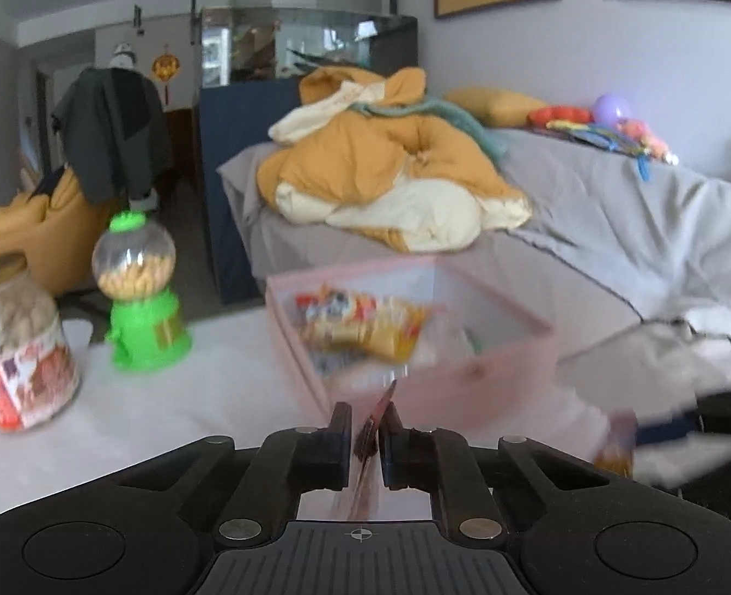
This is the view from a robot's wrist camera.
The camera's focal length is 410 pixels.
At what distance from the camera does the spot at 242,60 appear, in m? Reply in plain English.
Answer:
The spot at 242,60 lies at roughly 1.401m from the camera.
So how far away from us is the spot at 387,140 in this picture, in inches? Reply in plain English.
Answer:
The distance between the lens and the spot at 387,140 is 41.6in.
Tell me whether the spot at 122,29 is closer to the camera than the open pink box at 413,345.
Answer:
No
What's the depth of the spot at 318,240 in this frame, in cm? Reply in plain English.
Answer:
Relative to the camera, the spot at 318,240 sits at a depth of 102.2cm.
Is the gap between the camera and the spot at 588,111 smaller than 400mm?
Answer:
No
